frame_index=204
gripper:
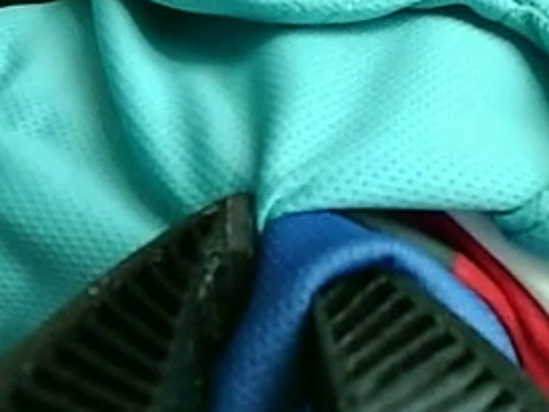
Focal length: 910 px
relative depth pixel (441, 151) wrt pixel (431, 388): 46 mm
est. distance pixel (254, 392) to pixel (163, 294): 17 mm
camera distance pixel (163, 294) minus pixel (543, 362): -33 mm
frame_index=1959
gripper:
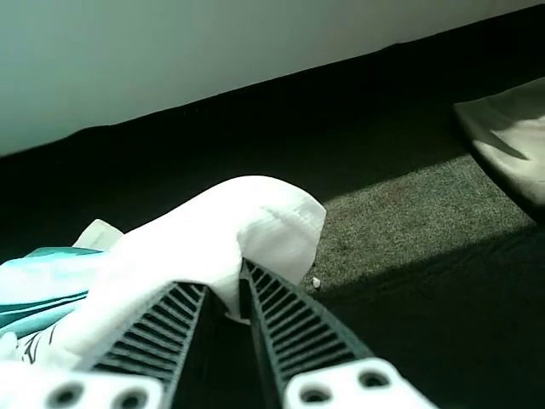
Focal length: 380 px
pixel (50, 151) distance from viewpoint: 469 mm
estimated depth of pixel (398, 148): 436 mm
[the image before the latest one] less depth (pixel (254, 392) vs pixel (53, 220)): pixel (254, 392)
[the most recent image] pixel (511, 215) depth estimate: 379 mm
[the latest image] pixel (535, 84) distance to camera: 449 mm
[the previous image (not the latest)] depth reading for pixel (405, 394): 97 mm
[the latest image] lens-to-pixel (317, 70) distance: 522 mm
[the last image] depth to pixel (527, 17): 553 mm
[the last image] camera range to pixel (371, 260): 364 mm
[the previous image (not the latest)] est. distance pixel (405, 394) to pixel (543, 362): 62 mm
